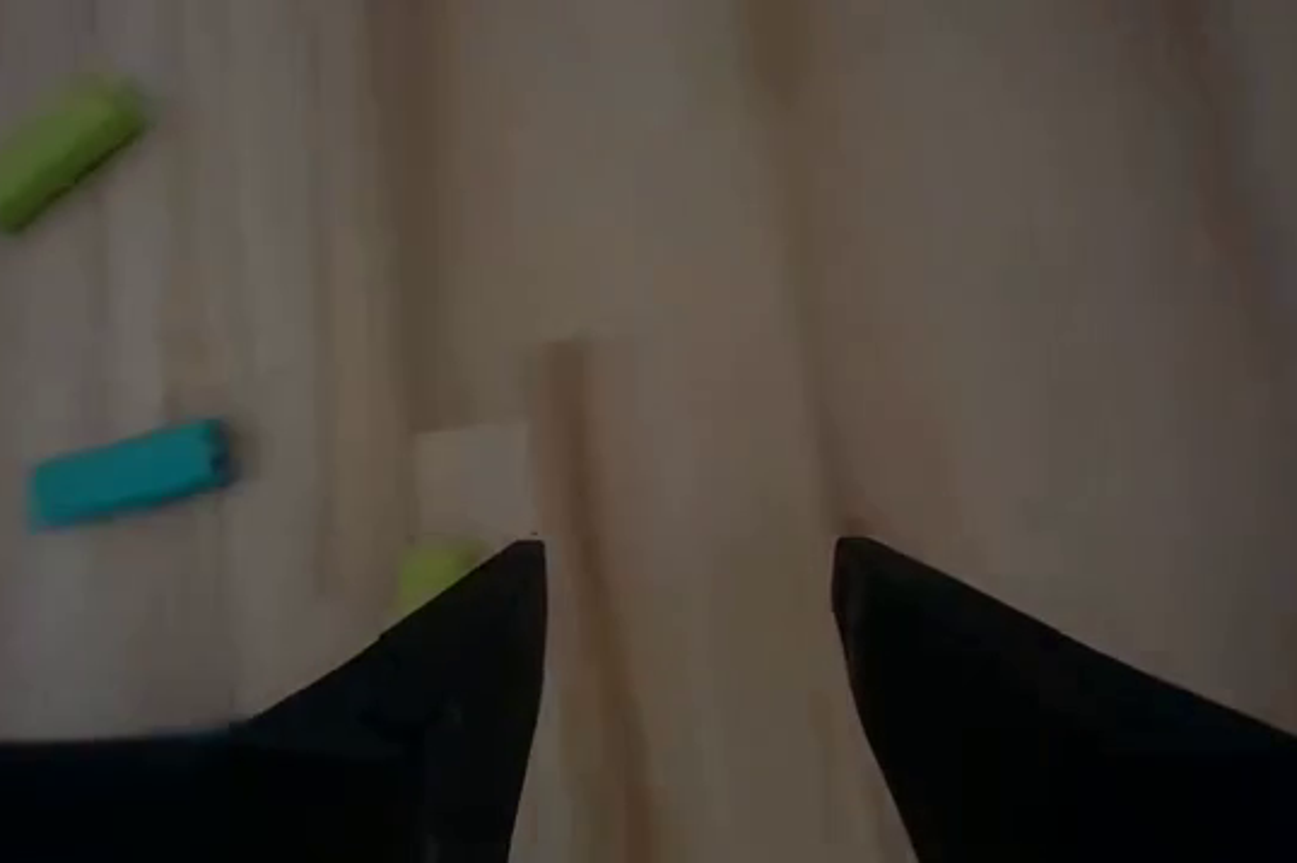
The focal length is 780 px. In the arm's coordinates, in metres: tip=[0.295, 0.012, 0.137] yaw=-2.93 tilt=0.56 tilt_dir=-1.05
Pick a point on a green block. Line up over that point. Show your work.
Green block: at (92, 124)
Where the gripper would land: (737, 575)
Gap right in the image ≈ -0.237 m
Gap up in the image ≈ 0.168 m
Image right, in the arm's axes = (cos(yaw), sin(yaw)) = (cos(-2.93), sin(-2.93)) = (-0.978, -0.210)
Image up, in the arm's axes = (-sin(yaw), cos(yaw)) = (0.210, -0.978)
Move = gap right × image right + gap up × image up = -0.237 × (-0.978, -0.210) + 0.168 × (0.210, -0.978) = (0.267, -0.115) m
New position = tip + move = (0.295, 0.012) + (0.267, -0.115) = (0.562, -0.103) m
Distance to move = √(0.267² + (-0.115)²) = 0.291 m
Lined up to begin with (within 0.02 m)? 0.291 ≥ 0.02, so no
